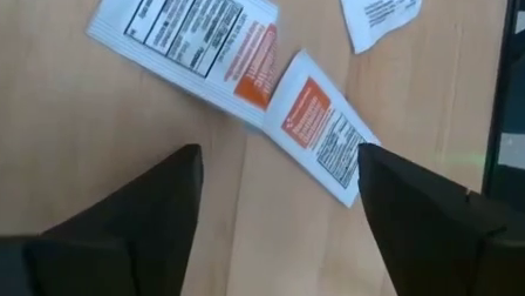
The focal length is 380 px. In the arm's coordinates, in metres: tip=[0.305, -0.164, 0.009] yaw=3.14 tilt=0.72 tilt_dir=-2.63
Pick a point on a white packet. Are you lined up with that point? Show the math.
White packet: pixel (181, 19)
Going straight down, the gripper lands at: (249, 156)
Gap right in the image ≈ -0.026 m
Gap up in the image ≈ 0.040 m
Image right, in the arm's axes = (cos(yaw), sin(yaw)) = (cos(3.14), sin(3.14)) = (-1.000, 0.002)
Image up, in the arm's axes = (-sin(yaw), cos(yaw)) = (-0.002, -1.000)
Move = gap right × image right + gap up × image up = -0.026 × (-1.000, 0.002) + 0.040 × (-0.002, -1.000) = (0.026, -0.040) m
Target = tip + move = (0.305, -0.164) + (0.026, -0.040) = (0.331, -0.204) m
Distance to move = √(0.026² + (-0.040)²) = 0.048 m
Lined up (within 0.02 m)? 0.048 ≥ 0.02, so no
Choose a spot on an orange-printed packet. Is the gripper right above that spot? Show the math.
Orange-printed packet: pixel (316, 128)
Going straight down, the gripper lands at: (249, 156)
Gap right in the image ≈ 0.029 m
Gap up in the image ≈ 0.007 m
Image right, in the arm's axes = (cos(yaw), sin(yaw)) = (cos(3.14), sin(3.14)) = (-1.000, 0.002)
Image up, in the arm's axes = (-sin(yaw), cos(yaw)) = (-0.002, -1.000)
Move = gap right × image right + gap up × image up = 0.029 × (-1.000, 0.002) + 0.007 × (-0.002, -1.000) = (-0.029, -0.007) m
Target = tip + move = (0.305, -0.164) + (-0.029, -0.007) = (0.276, -0.171) m
Distance to move = √((-0.029)² + (-0.007)²) = 0.030 m
Lined up (within 0.02 m)? 0.030 ≥ 0.02, so no
